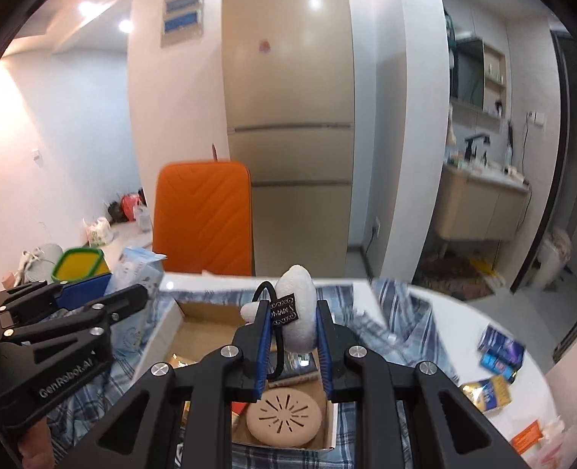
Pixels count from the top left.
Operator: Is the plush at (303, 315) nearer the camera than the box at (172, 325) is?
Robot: Yes.
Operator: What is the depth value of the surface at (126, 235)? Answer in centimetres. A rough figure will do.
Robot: About 212 cm from the camera.
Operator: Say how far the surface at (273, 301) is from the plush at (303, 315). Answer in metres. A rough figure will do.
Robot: Around 0.02 m, point to point.
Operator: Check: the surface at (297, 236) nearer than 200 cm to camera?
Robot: Yes.
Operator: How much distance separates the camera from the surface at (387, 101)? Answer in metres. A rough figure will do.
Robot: It's roughly 1.02 m from the lens.
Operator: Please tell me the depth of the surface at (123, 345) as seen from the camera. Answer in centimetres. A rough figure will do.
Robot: 13 cm.
